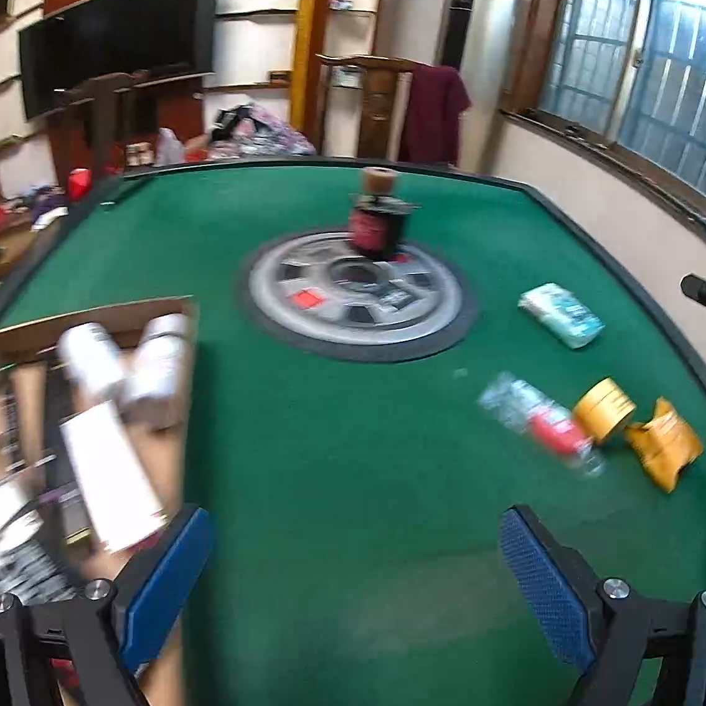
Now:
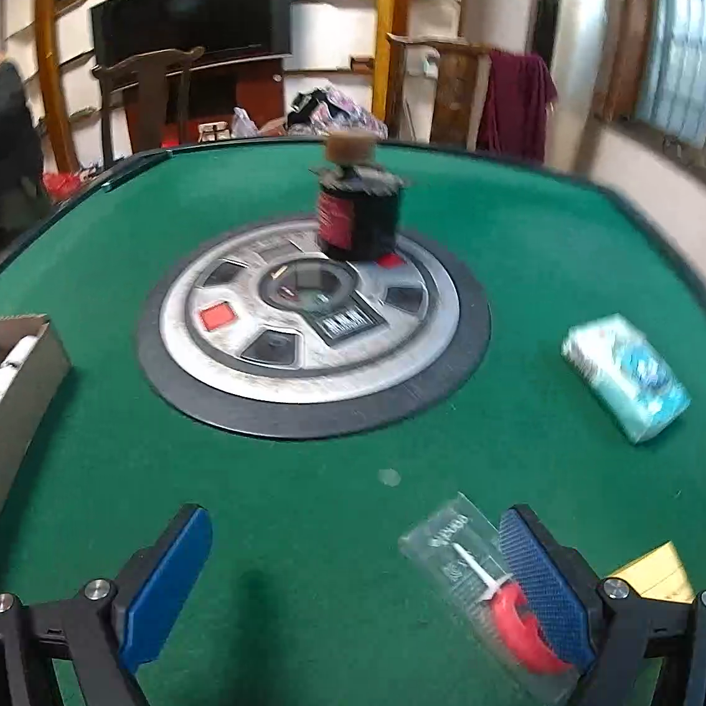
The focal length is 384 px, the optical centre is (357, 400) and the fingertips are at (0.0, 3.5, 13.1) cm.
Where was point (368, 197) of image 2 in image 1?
[393, 216]
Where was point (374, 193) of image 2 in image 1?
[398, 213]
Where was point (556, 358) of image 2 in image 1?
[516, 309]
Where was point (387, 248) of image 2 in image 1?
[397, 250]
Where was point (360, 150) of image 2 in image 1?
[388, 185]
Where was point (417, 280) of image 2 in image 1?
[426, 269]
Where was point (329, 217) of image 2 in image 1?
[368, 230]
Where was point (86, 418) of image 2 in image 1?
[240, 371]
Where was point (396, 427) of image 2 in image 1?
[448, 351]
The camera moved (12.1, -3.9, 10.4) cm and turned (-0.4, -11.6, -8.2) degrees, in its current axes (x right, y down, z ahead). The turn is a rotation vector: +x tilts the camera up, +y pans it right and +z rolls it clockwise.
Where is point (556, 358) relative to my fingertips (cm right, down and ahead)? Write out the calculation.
In image 1: (516, 309)
Lens distortion: too large to triangulate
Estimated depth ≈ 20.9 cm
Right of the camera ≈ 12.1 cm
Down from the camera ≈ -2.5 cm
Offset = (right, down, depth) − fingertips = (12.1, -2.5, 20.9) − (0.0, 3.5, 13.1) = (12.1, -6.0, 7.8) cm
Between the fingers? no
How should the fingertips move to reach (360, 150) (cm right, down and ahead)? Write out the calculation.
In image 1: (388, 185)
Lens distortion: too large to triangulate
Estimated depth ≈ 20.3 cm
Right of the camera ≈ 0.2 cm
Down from the camera ≈ -15.6 cm
Offset = (right, down, depth) − fingertips = (0.2, -15.6, 20.3) − (0.0, 3.5, 13.1) = (0.2, -19.1, 7.2) cm
Between the fingers? no
